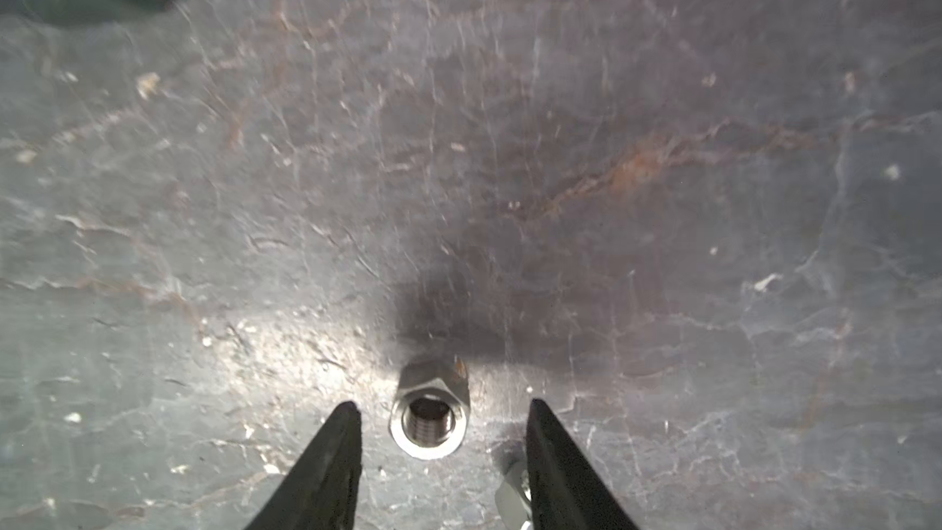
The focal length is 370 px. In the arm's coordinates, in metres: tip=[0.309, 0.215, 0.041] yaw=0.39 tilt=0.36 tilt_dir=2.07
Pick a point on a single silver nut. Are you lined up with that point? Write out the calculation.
Single silver nut: at (431, 424)
Where the gripper would land: (442, 391)
Error right in the image ≈ -0.004 m
Error up in the image ≈ -0.017 m
Image right, in the arm's axes = (cos(yaw), sin(yaw)) = (cos(0.39), sin(0.39)) = (0.925, 0.380)
Image up, in the arm's axes = (-sin(yaw), cos(yaw)) = (-0.380, 0.925)
Move = error right · image right + error up · image up = -0.004 · (0.925, 0.380) + (-0.017) · (-0.380, 0.925) = (0.003, -0.017) m
Target = tip + move = (0.309, 0.215) + (0.003, -0.017) = (0.312, 0.198) m
Distance to move = √(0.003² + (-0.017)²) = 0.017 m
Lined up (within 0.02 m)? 0.017 < 0.02, so yes
